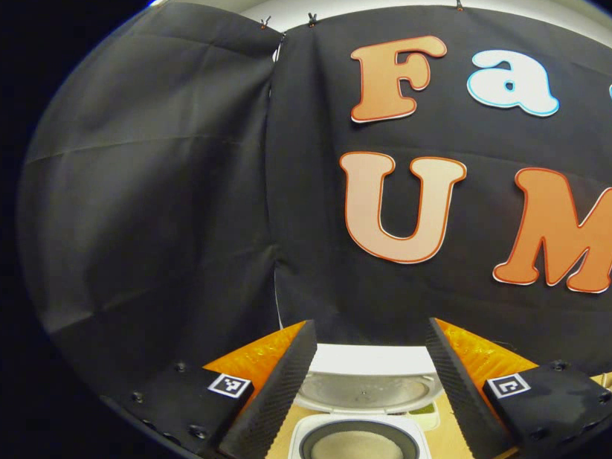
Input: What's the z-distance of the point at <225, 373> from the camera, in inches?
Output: about 3.4 inches
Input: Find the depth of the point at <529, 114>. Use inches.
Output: about 11.2 inches
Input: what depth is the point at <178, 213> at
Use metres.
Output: about 0.576 metres
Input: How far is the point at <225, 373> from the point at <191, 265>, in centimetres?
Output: about 61.9 centimetres
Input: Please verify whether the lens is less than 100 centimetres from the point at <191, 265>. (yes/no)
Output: yes
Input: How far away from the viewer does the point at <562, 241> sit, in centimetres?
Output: about 28.2 centimetres
